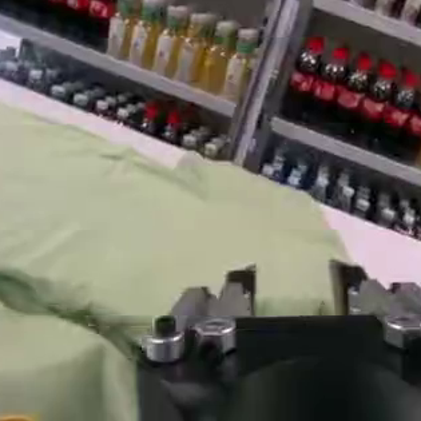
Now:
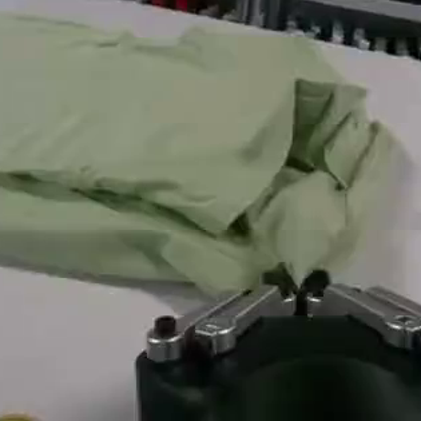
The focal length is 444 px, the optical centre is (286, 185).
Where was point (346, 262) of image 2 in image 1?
out of view
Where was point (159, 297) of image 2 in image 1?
out of view
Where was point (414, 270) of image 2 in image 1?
out of view
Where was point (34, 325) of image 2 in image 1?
out of view
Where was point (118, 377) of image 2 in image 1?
out of view
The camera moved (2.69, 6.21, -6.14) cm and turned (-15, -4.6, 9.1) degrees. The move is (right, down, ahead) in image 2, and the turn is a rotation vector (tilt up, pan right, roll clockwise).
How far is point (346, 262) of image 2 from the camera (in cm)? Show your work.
Match in image 1: out of view, so can't triangulate
Depth by eye: about 26.9 cm
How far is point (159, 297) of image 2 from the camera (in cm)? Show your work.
Match in image 1: out of view, so can't triangulate
Depth by eye: about 22.9 cm
